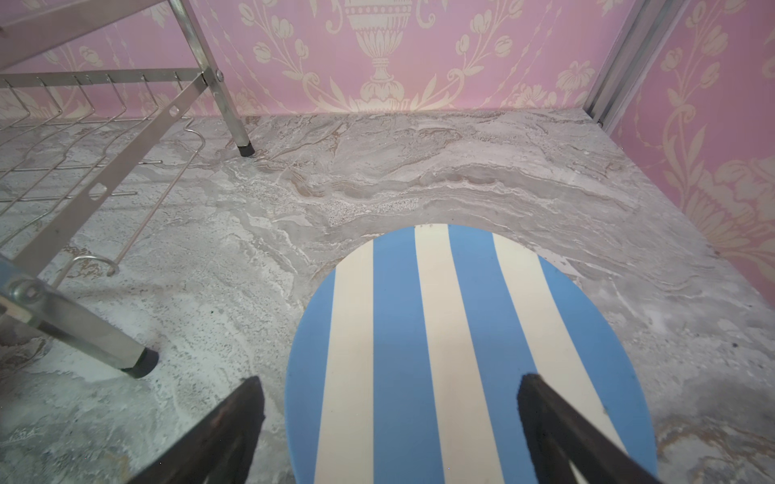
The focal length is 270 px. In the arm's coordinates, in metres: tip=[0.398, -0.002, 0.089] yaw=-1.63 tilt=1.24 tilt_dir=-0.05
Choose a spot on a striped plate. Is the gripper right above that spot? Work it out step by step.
Striped plate: pixel (442, 311)
Where the gripper would land: (392, 438)
Offset right in the image ≈ 0.036 m
Offset up in the image ≈ 0.070 m
Image right, in the arm's axes = (cos(yaw), sin(yaw)) = (cos(-1.63), sin(-1.63)) = (-0.059, -0.998)
Image up, in the arm's axes = (-sin(yaw), cos(yaw)) = (0.998, -0.059)
Move = offset right × image right + offset up × image up = 0.036 × (-0.059, -0.998) + 0.070 × (0.998, -0.059) = (0.068, -0.040) m
New position = tip + move = (0.398, -0.002) + (0.068, -0.040) = (0.466, -0.042) m
Length of the move = √(0.068² + (-0.040)²) = 0.079 m
Lined up (within 0.02 m)? 0.079 ≥ 0.02, so no
